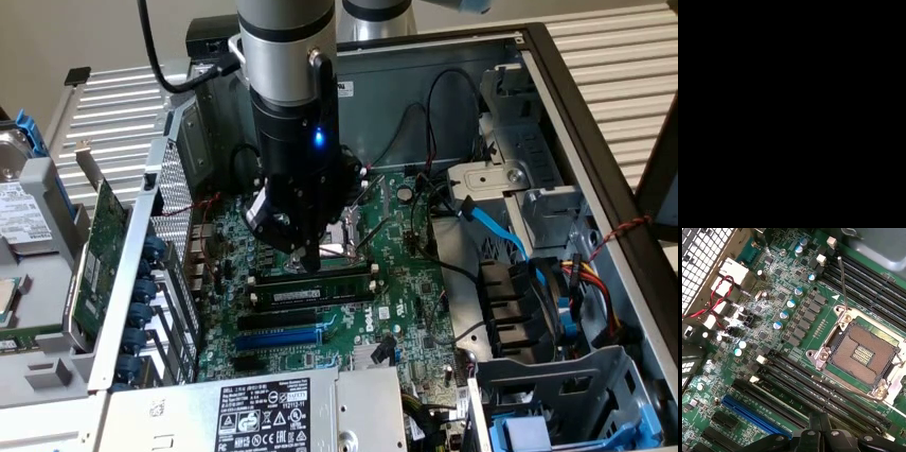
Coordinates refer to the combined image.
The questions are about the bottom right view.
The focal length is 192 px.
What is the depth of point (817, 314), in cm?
20.4
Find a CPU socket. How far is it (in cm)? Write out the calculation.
Pixel: (862, 355)
Edge pixels: (828, 335), (901, 379)
Apparent size = √((901 - 828)² + (379 - 335)²) = 85 px
Actual size ≈ 8.6 cm
Depth = focal length × actual size / apparent size = 192 × 8.6 / 85 = 19.4 cm
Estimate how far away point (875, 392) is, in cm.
19.8
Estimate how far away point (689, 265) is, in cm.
14.6
